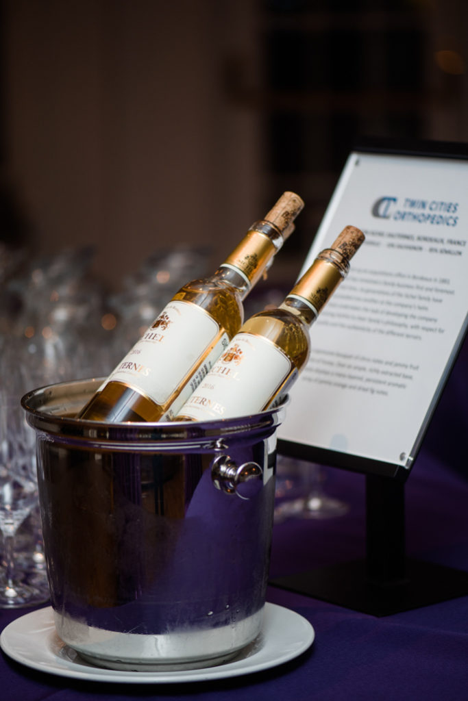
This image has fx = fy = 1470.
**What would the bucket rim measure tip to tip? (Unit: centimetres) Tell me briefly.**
Maybe 18.9cm.

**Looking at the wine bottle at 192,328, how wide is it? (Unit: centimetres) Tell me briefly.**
Something like 5.7cm.

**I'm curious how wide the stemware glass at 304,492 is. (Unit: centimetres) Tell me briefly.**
8.5cm wide.

